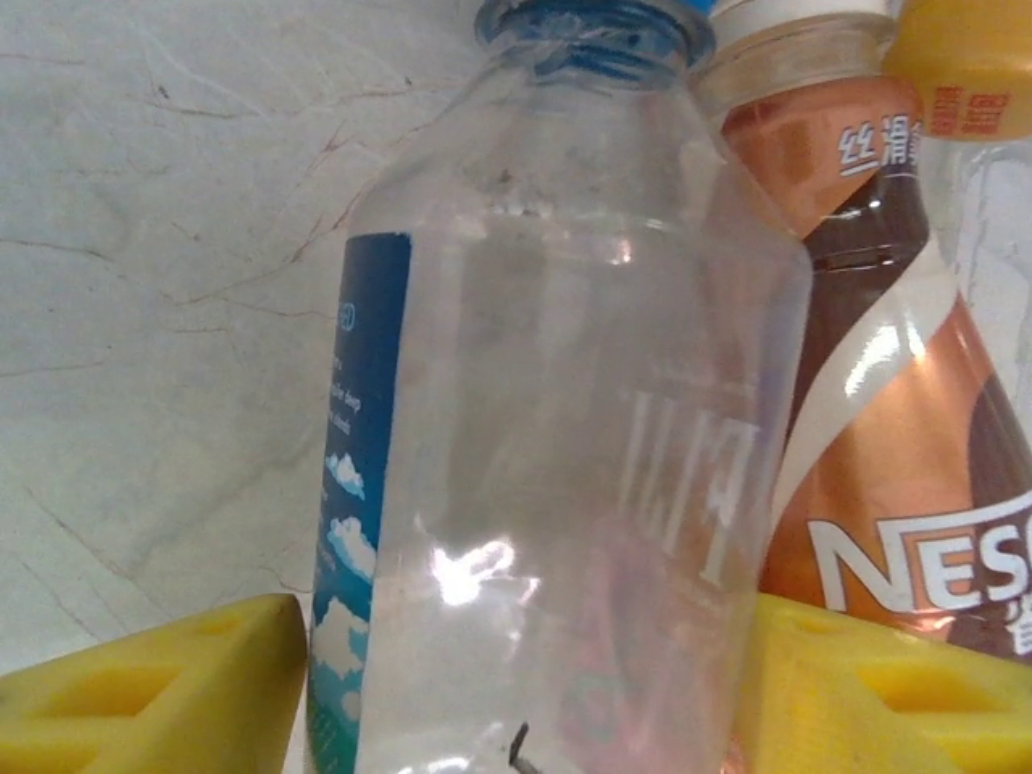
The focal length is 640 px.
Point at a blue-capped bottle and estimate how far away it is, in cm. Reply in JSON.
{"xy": [574, 291], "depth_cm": 6.4}
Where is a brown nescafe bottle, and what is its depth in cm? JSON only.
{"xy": [900, 511], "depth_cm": 8.4}
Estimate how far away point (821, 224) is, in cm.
9.1
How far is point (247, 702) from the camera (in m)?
0.072
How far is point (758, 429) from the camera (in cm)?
7.7
